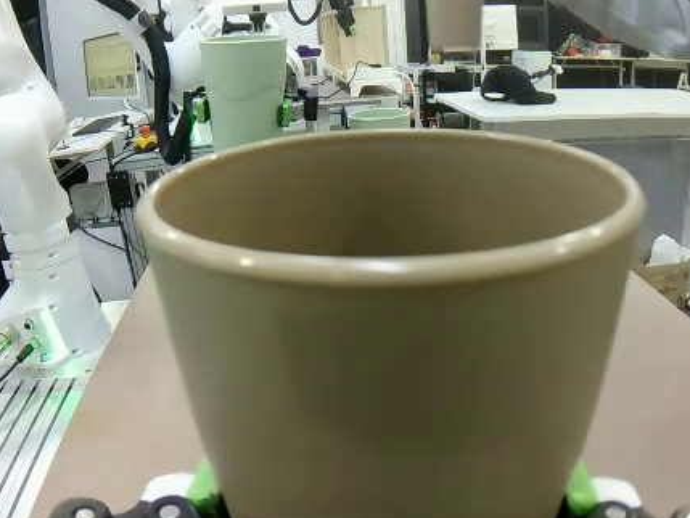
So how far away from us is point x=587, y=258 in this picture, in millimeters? Roughly 66 mm from the viewpoint.
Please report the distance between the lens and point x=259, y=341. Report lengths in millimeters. Somewhere near 69 mm.
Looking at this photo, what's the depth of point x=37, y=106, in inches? 28.4 in, roughly.
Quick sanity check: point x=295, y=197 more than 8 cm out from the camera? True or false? true
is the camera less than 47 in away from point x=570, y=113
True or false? false
